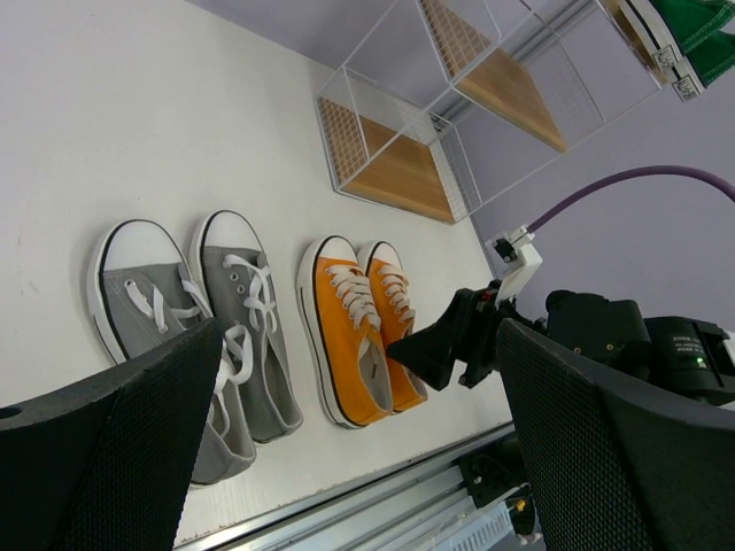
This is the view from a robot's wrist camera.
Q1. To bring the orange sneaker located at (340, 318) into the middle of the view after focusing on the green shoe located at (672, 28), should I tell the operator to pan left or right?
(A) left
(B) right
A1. A

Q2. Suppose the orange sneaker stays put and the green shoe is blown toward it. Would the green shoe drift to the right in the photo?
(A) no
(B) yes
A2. A

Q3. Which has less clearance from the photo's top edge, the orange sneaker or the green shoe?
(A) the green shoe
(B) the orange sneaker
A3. A

